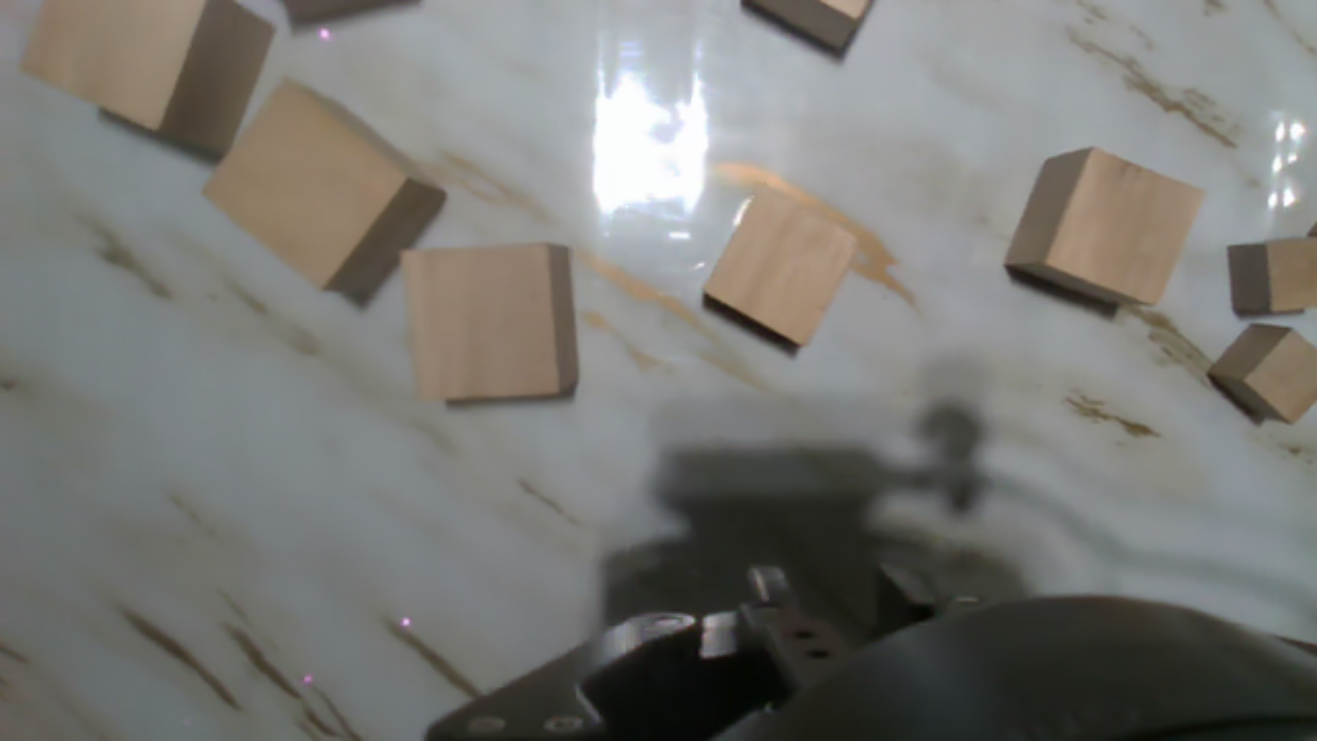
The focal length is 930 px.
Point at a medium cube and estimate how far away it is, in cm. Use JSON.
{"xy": [785, 264], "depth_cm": 37.6}
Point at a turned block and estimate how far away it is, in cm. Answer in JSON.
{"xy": [157, 58], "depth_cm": 36.1}
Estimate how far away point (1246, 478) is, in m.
0.434
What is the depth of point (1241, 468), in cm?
43.3
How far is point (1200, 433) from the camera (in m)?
0.432
